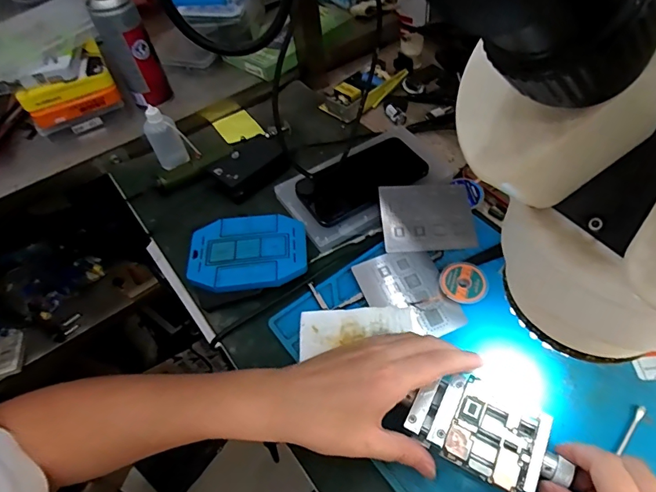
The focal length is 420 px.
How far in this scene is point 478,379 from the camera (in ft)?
1.080

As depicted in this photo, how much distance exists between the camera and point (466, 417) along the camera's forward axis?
31.0 cm

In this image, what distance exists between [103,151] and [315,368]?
0.417 metres

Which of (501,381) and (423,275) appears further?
(423,275)

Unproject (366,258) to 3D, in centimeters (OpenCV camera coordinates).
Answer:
(4.1, 1.3, 43.7)

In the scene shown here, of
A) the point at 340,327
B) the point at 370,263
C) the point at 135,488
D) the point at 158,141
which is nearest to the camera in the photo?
the point at 340,327

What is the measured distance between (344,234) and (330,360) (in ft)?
0.553

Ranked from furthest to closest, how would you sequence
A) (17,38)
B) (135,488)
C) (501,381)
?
(135,488)
(17,38)
(501,381)

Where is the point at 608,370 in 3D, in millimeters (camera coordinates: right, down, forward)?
(238, 106, 343)

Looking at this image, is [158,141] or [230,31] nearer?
[158,141]

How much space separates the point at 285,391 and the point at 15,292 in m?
0.624

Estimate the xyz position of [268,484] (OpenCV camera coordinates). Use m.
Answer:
(-0.139, 0.563, 1.014)

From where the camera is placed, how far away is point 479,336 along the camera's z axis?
1.250ft

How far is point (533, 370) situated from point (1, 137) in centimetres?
67.2

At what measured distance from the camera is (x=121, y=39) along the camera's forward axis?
0.507 metres

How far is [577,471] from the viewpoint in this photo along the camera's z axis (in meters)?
0.283

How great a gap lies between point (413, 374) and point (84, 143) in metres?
0.514

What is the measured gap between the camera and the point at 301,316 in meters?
0.401

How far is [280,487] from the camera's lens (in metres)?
1.011

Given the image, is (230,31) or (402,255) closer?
(402,255)

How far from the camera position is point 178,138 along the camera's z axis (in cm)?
53.6

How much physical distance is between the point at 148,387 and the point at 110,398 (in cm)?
3.0

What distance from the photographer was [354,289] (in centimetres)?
41.9
